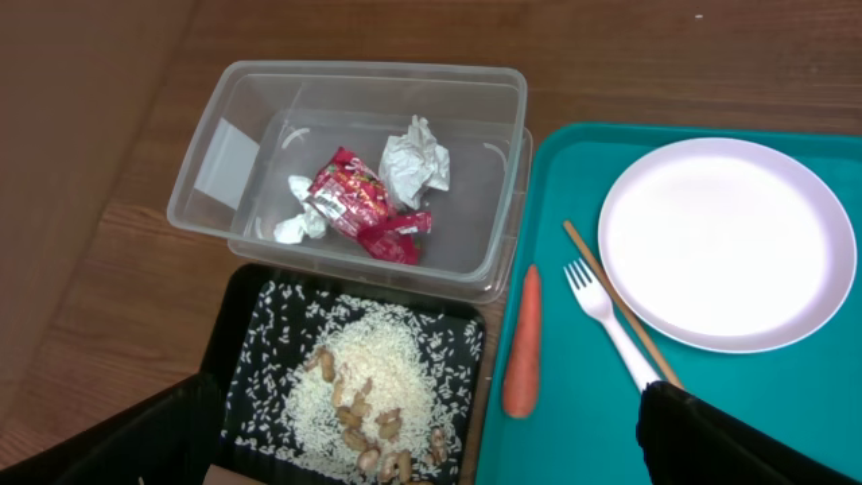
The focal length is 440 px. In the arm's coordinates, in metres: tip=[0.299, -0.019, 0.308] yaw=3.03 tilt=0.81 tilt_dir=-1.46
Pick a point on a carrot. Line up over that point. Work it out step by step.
Carrot: pixel (525, 356)
Going straight down, the gripper lands at: (509, 395)
Gap right in the image ≈ 0.015 m
Gap up in the image ≈ 0.032 m
Image right, in the arm's axes = (cos(yaw), sin(yaw)) = (cos(3.03), sin(3.03)) = (-0.994, 0.111)
Image up, in the arm's axes = (-sin(yaw), cos(yaw)) = (-0.111, -0.994)
Move = gap right × image right + gap up × image up = 0.015 × (-0.994, 0.111) + 0.032 × (-0.111, -0.994) = (-0.018, -0.030) m
Target = tip + move = (0.299, -0.019) + (-0.018, -0.030) = (0.281, -0.049) m
Length of the move = √((-0.018)² + (-0.030)²) = 0.035 m
Lined up before the move (within 0.02 m)? 0.035 ≥ 0.02, so no
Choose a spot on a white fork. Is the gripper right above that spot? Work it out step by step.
White fork: pixel (590, 295)
Going straight down, the gripper lands at: (509, 395)
Gap right in the image ≈ 0.073 m
Gap up in the image ≈ 0.084 m
Image right, in the arm's axes = (cos(yaw), sin(yaw)) = (cos(3.03), sin(3.03)) = (-0.994, 0.111)
Image up, in the arm's axes = (-sin(yaw), cos(yaw)) = (-0.111, -0.994)
Move = gap right × image right + gap up × image up = 0.073 × (-0.994, 0.111) + 0.084 × (-0.111, -0.994) = (-0.082, -0.075) m
Target = tip + move = (0.299, -0.019) + (-0.082, -0.075) = (0.217, -0.094) m
Length of the move = √((-0.082)² + (-0.075)²) = 0.111 m
Lined up (within 0.02 m)? 0.111 ≥ 0.02, so no
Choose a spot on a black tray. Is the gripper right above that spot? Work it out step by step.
Black tray: pixel (237, 458)
Going straight down, the gripper lands at: (509, 395)
Gap right in the image ≈ -0.267 m
Gap up in the image ≈ -0.063 m
Image right, in the arm's axes = (cos(yaw), sin(yaw)) = (cos(3.03), sin(3.03)) = (-0.994, 0.111)
Image up, in the arm's axes = (-sin(yaw), cos(yaw)) = (-0.111, -0.994)
Move = gap right × image right + gap up × image up = -0.267 × (-0.994, 0.111) + (-0.063) × (-0.111, -0.994) = (0.272, 0.033) m
Target = tip + move = (0.299, -0.019) + (0.272, 0.033) = (0.571, 0.014) m
Length of the move = √(0.272² + 0.033²) = 0.274 m
Lined up (within 0.02 m)? 0.274 ≥ 0.02, so no
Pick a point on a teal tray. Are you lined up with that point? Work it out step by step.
Teal tray: pixel (788, 390)
Going straight down, the gripper lands at: (509, 395)
Gap right in the image ≈ 0.212 m
Gap up in the image ≈ 0.006 m
Image right, in the arm's axes = (cos(yaw), sin(yaw)) = (cos(3.03), sin(3.03)) = (-0.994, 0.111)
Image up, in the arm's axes = (-sin(yaw), cos(yaw)) = (-0.111, -0.994)
Move = gap right × image right + gap up × image up = 0.212 × (-0.994, 0.111) + 0.006 × (-0.111, -0.994) = (-0.211, 0.018) m
Target = tip + move = (0.299, -0.019) + (-0.211, 0.018) = (0.088, -0.001) m
Length of the move = √((-0.211)² + 0.018²) = 0.212 m
Lined up (within 0.02 m)? 0.212 ≥ 0.02, so no
